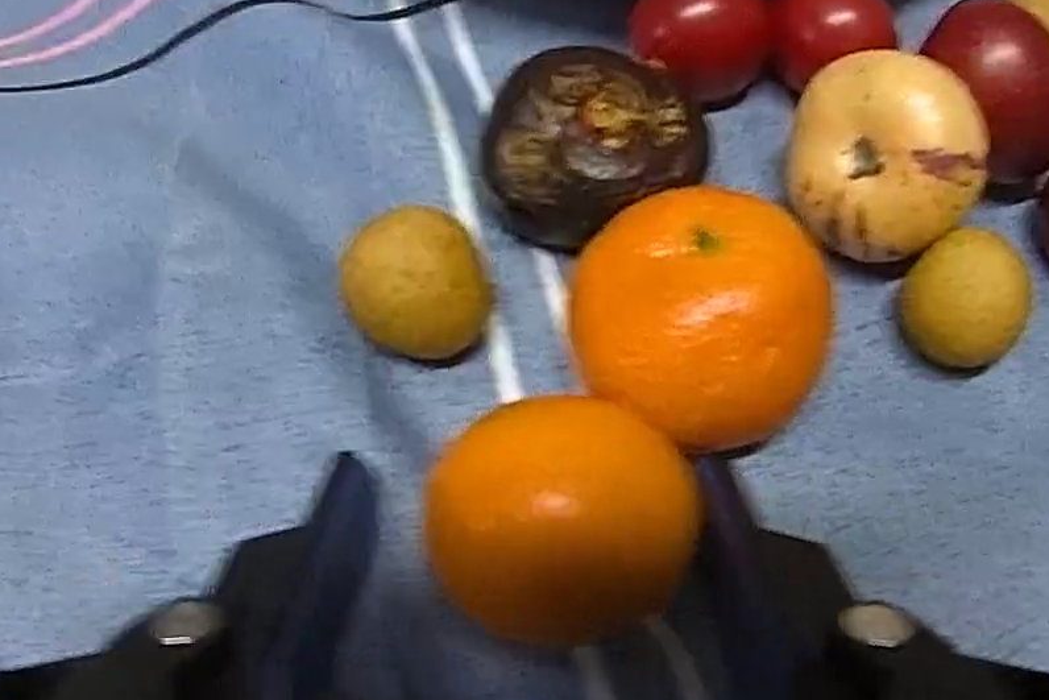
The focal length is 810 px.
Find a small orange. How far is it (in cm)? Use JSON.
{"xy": [560, 541], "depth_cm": 9.7}
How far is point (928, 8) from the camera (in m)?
0.196
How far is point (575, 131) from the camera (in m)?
0.149
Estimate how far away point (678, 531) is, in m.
0.103
